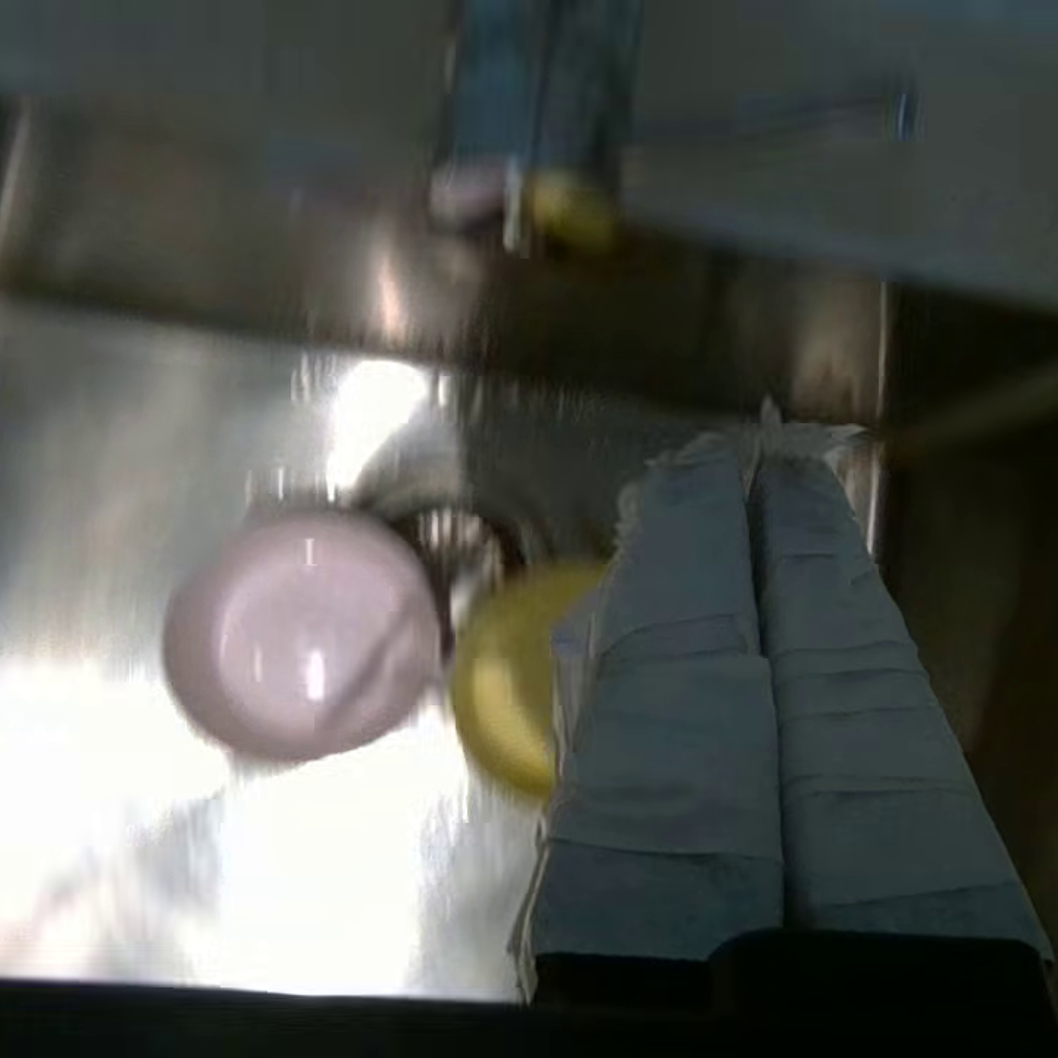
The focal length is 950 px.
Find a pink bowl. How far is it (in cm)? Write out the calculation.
Location: (300, 641)
Endpoints: (168, 673), (432, 601)
Span in the image = √((432 - 168)² + (673 - 601)²) = 274 px
Real span ≈ 13.0 cm
Distance = focal length · real span / span in the image = 950 · 13.0 / 274 = 45.1 cm
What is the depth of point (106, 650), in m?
0.452
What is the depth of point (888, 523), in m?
0.519
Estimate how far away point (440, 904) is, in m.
0.479
